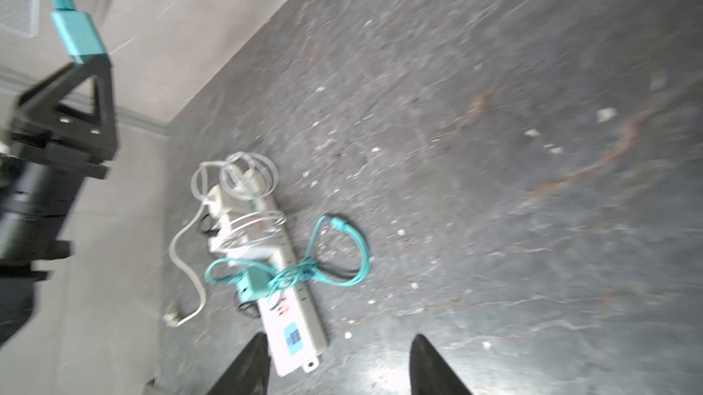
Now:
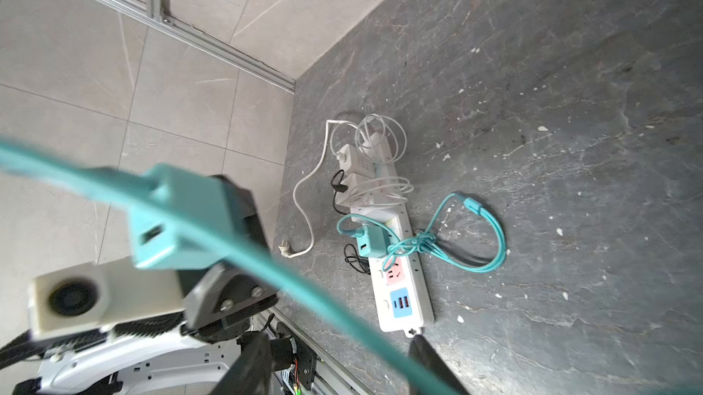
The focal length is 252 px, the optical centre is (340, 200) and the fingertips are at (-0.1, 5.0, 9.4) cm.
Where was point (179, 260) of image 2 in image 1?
out of view
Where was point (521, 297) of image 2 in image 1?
[387, 298]
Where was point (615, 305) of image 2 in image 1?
[444, 282]
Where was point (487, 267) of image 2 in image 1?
[357, 278]
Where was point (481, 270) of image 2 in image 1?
[354, 282]
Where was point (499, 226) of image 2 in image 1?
[360, 238]
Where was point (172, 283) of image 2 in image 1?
out of view
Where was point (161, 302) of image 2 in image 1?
out of view
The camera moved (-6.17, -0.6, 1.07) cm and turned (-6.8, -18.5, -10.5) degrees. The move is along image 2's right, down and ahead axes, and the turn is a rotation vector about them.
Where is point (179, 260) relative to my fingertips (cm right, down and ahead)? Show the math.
Same point in image 1: out of view, so can't triangulate
Depth by eye ≈ 11.1 cm
Right of the camera = (x - centre x) * depth / focal length = (179 - 340) * 11.1 / 252 = -7.1 cm
Down from the camera = (y - centre y) * depth / focal length = (260 - 200) * 11.1 / 252 = 2.6 cm
From the fingertips = (right, down, depth) - fingertips = (-7.1, 2.6, 11.1) - (-0.1, 5.0, 9.4) = (-7.0, -2.4, 1.7) cm
Between the fingers? no
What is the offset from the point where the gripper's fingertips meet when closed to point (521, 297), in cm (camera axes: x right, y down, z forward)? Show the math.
Same point in image 1: (387, 298)
Lens distortion: small
With the camera's turn undone = (387, 298) rotated by (6.8, 18.5, 10.5) degrees = (457, 288)
Disparity in x = 457 - 521 = -64 px
Pixels from centre = 457 - 340 = 117 px
Depth = (focal length * move right - pixels from centre * move ahead) / disparity = (252 * (-6.17) - 117 * 1.07) / (-64) = (-1554.84 - 125.19) / (-64) = -1680.03 / (-64) = 26.3 cm
Right of the camera ≈ 19.0 cm
Down from the camera ≈ 9.5 cm
From the fingertips = (right, down, depth) - fingertips = (19.0, 9.5, 26.3) - (-0.1, 5.0, 9.4) = (19.1, 4.5, 16.9) cm
Between the fingers? no
